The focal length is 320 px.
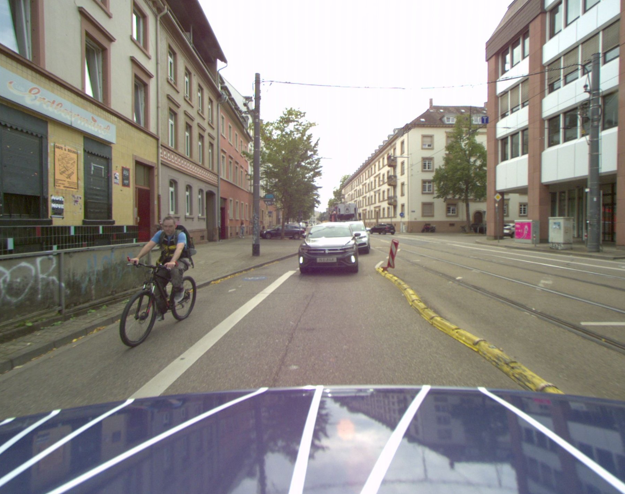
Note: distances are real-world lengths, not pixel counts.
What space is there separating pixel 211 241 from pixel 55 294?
19.7 meters

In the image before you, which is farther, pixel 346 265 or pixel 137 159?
pixel 137 159

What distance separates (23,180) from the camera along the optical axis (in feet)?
25.1

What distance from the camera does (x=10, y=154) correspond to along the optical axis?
7315 mm

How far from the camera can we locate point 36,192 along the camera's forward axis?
8.00 metres

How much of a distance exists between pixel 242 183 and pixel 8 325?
31.0 metres

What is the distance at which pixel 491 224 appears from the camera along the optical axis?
2491cm

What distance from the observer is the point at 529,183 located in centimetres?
2057

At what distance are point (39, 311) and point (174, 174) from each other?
1295cm

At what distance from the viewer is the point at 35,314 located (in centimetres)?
447

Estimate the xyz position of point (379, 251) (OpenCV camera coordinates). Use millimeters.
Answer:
(3702, 195, 17255)

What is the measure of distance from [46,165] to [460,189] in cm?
3770

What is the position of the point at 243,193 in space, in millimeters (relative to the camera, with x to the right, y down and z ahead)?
(-7298, -5747, 33350)

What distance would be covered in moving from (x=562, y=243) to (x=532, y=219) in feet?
16.9

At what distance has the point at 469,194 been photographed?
43601 millimetres

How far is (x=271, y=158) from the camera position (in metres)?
30.5

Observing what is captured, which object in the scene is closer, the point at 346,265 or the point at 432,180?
the point at 346,265

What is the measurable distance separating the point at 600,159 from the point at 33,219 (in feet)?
69.4

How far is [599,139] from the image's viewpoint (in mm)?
15263

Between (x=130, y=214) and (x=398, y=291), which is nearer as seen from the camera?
(x=398, y=291)

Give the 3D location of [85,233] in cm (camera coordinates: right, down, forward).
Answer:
(-683, -44, 968)

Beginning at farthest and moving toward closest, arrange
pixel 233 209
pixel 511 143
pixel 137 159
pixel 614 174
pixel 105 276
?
pixel 233 209, pixel 511 143, pixel 614 174, pixel 137 159, pixel 105 276

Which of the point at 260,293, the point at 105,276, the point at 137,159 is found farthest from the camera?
the point at 137,159
